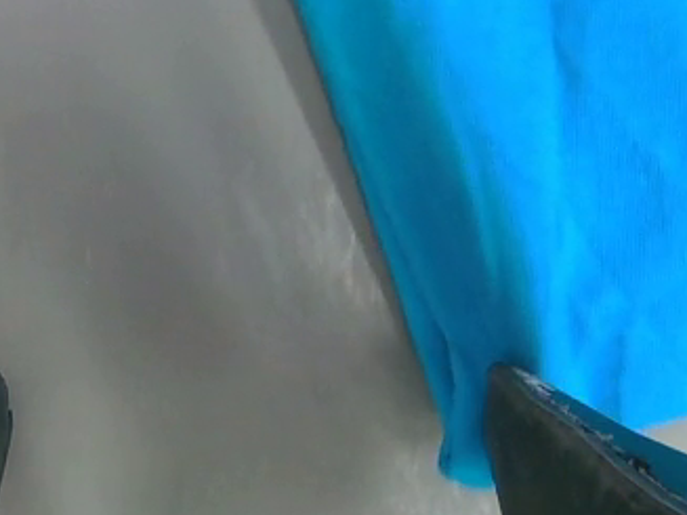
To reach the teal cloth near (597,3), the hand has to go right.
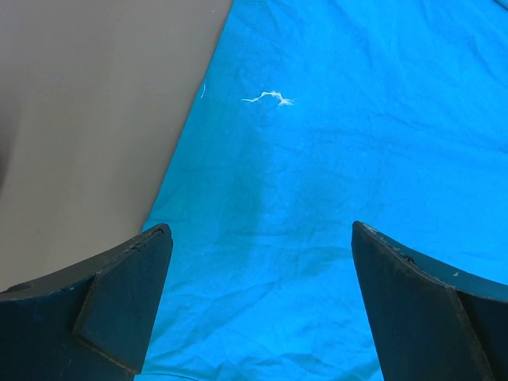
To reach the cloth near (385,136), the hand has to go right.
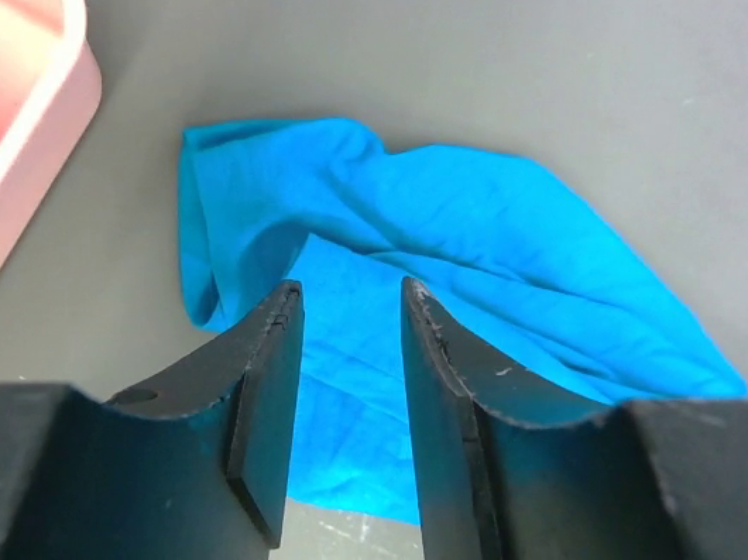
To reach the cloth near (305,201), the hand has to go left.
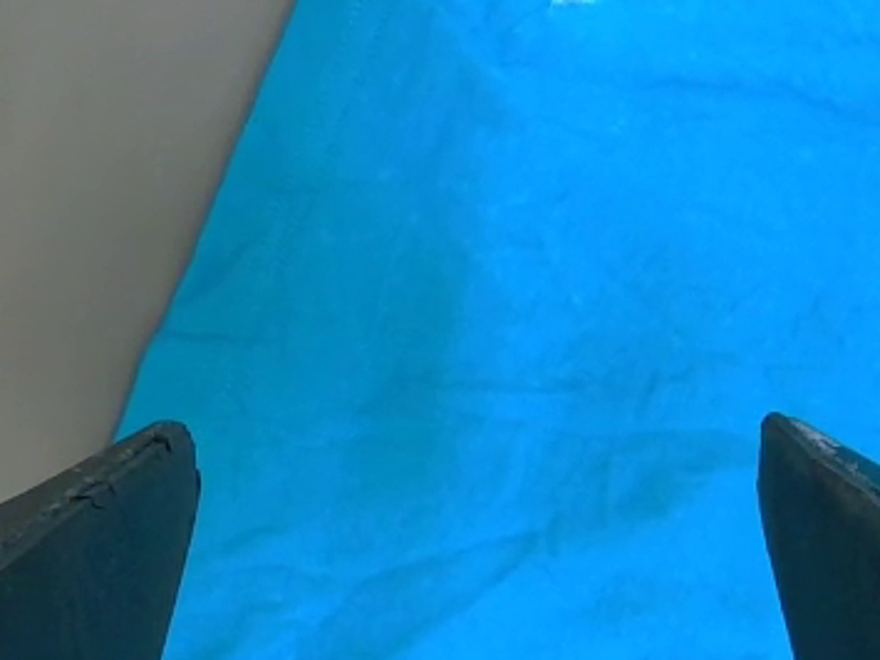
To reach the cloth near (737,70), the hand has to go right.
